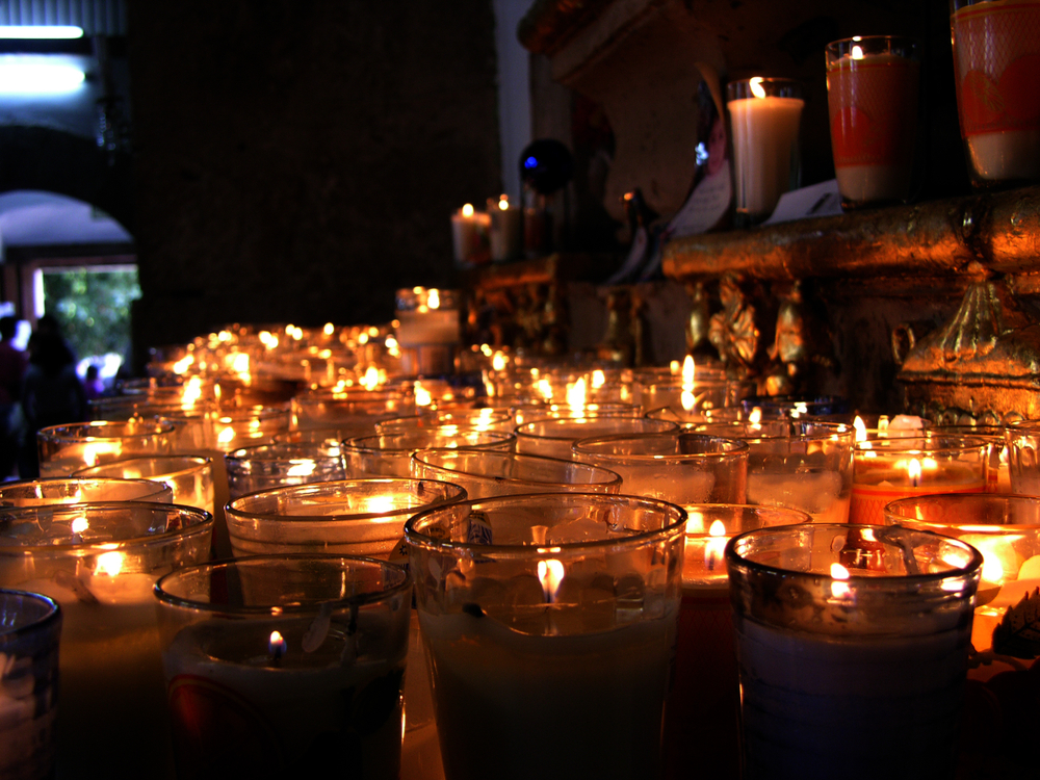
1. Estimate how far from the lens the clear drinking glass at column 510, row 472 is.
552 mm.
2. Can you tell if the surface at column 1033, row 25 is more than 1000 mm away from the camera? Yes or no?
No.
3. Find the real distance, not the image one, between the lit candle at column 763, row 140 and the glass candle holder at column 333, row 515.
587 mm.
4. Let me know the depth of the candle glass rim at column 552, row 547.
427 mm.
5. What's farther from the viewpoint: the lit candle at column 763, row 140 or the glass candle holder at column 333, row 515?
The lit candle.
